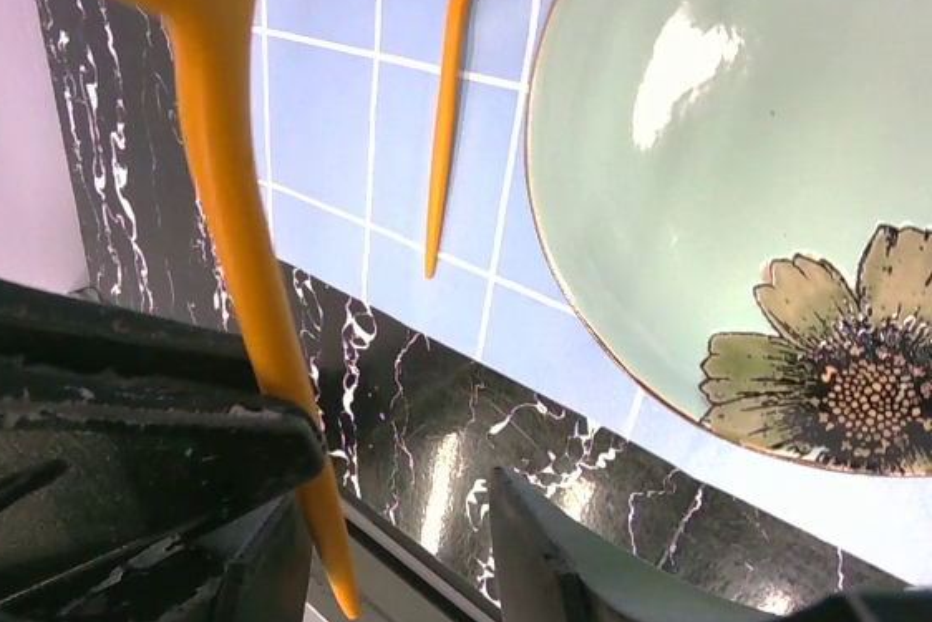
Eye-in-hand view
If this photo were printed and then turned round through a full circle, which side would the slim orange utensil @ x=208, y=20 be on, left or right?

left

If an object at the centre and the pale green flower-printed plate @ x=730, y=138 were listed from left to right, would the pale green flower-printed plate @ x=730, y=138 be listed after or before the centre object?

after

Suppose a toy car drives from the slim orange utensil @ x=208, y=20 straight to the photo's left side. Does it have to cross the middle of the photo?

no

